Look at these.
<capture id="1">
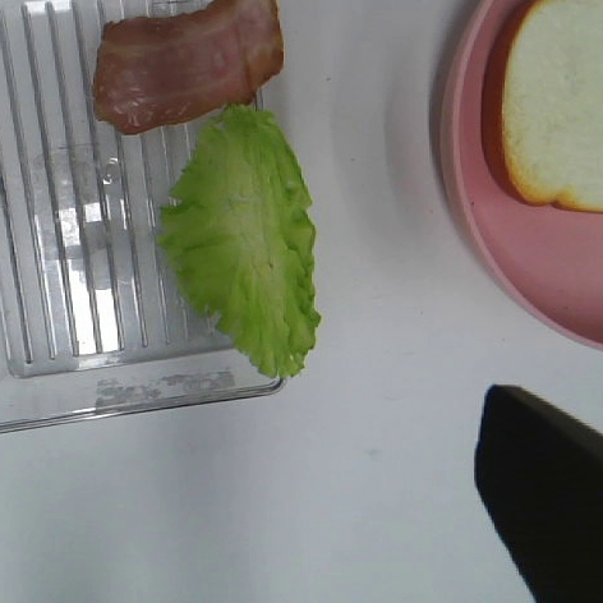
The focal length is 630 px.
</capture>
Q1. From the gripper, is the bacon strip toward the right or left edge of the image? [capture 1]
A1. left

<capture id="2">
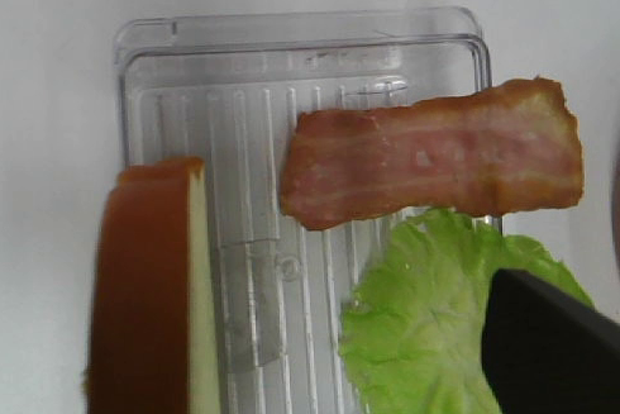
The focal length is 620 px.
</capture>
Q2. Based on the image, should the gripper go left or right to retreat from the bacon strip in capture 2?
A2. left

